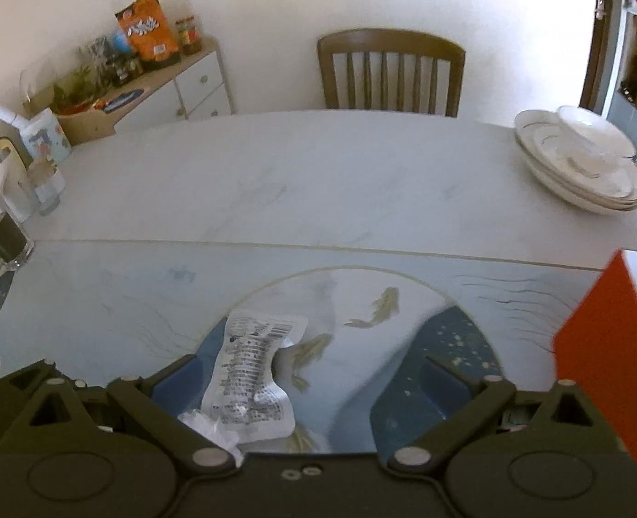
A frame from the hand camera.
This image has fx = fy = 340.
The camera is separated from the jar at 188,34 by 33.8 in.
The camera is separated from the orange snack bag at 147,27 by 29.0 in.
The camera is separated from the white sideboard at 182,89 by 32.3 in.
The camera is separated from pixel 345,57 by 36.2 in.
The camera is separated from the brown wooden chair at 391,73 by 36.6 in.
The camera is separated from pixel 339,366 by 9.1 in.
